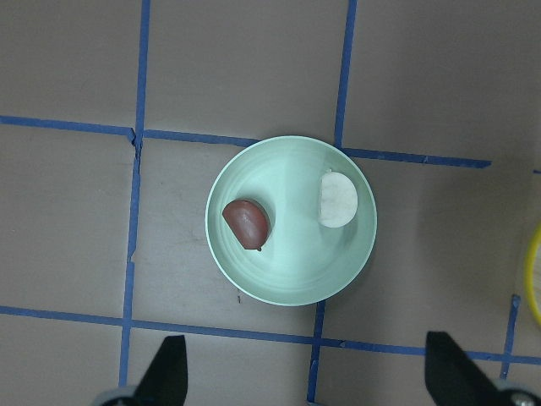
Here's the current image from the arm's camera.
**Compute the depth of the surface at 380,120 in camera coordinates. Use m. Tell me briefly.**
From the lens, the surface at 380,120 is about 0.469m away.

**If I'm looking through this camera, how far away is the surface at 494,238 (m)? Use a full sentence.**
The estimated depth of the surface at 494,238 from the camera is 0.481m.

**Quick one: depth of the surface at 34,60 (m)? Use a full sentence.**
The estimated depth of the surface at 34,60 from the camera is 0.466m.

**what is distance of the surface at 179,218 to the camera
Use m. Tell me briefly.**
The scene depth at the surface at 179,218 is 0.484m.

